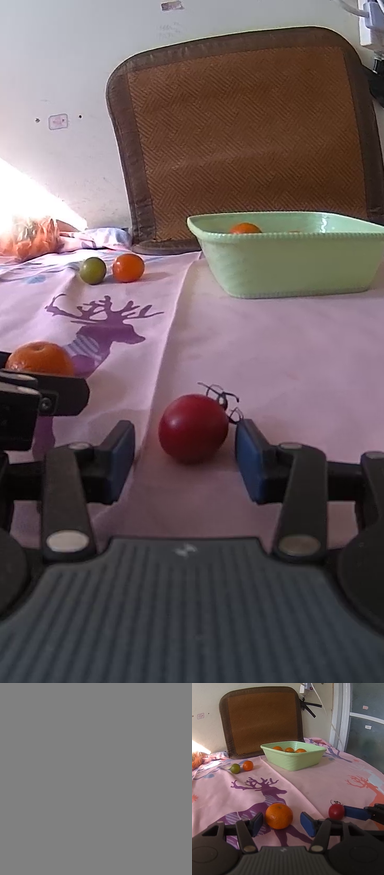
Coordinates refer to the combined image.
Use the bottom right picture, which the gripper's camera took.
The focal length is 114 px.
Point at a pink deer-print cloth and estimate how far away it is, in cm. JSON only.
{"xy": [319, 780], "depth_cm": 26.2}
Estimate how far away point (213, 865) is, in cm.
4.0
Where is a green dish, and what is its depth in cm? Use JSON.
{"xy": [296, 759], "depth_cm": 27.0}
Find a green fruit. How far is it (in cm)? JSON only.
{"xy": [235, 768], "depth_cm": 27.5}
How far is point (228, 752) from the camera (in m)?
0.443
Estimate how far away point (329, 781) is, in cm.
26.2
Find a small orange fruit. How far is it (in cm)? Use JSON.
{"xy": [247, 765], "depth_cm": 28.9}
